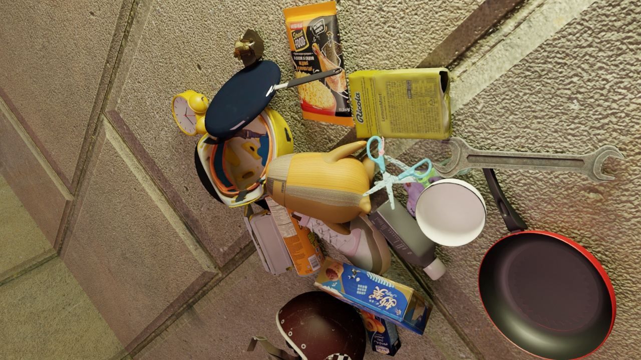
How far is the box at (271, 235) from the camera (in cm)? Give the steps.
Edges: (250, 204), (280, 274)
Actual size across the view ~ 19.2 cm
Apparent size = sqrt((280 - 250)**2 + (274 - 204)**2) = 76 px
Focal length ~ 460 px
Depth = focal length * actual size / apparent size = 460 * 19.2 / 76 = 116.2 cm
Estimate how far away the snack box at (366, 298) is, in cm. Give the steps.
Edges: (320, 270), (428, 318)
Actual size across the view ~ 24.7 cm
Apparent size = sqrt((428 - 320)**2 + (318 - 270)**2) = 118 px
Depth = focal length * actual size / apparent size = 460 * 24.7 / 118 = 96.3 cm
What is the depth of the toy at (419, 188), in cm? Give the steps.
Edges: (434, 167), (406, 207)
Actual size across the view ~ 8.9 cm
Apparent size = sqrt((434 - 406)**2 + (207 - 167)**2) = 49 px
Depth = focal length * actual size / apparent size = 460 * 8.9 / 49 = 83.6 cm
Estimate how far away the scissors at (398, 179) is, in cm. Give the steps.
Edges: (366, 143), (430, 172)
Actual size across the view ~ 12.3 cm
Apparent size = sqrt((430 - 366)**2 + (172 - 143)**2) = 70 px
Depth = focal length * actual size / apparent size = 460 * 12.3 / 70 = 80.8 cm
